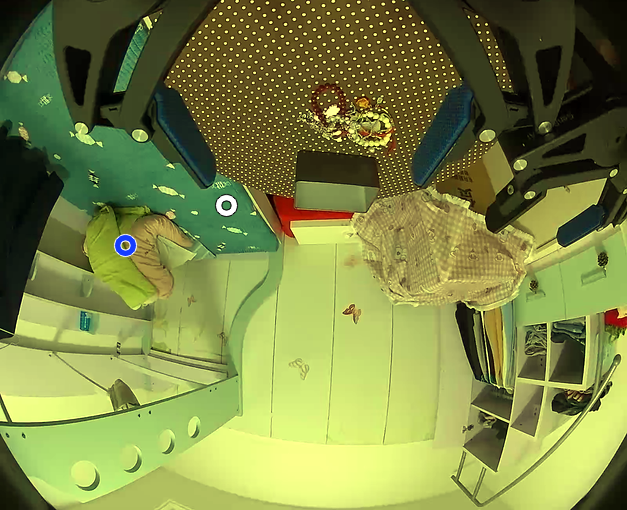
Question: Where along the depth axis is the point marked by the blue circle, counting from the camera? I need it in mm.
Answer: 1003 millimeters

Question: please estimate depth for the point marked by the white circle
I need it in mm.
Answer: 1126 millimeters

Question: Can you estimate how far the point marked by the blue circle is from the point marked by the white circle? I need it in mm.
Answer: 614 millimeters

